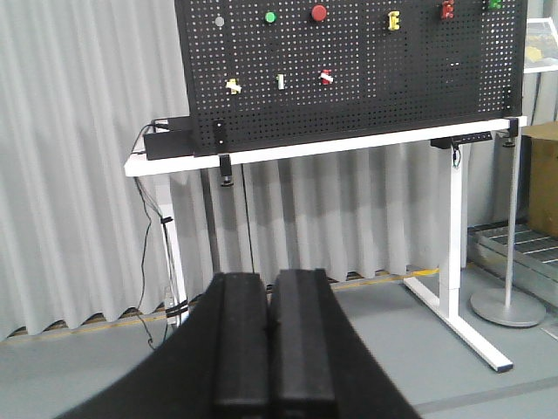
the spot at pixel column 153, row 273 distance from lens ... 1985 millimetres
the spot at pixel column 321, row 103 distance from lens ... 1176 millimetres
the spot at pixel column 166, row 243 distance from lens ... 1429 millimetres
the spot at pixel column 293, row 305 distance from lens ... 92 millimetres
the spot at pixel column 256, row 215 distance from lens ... 1935 millimetres
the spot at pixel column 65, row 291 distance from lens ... 1878 millimetres
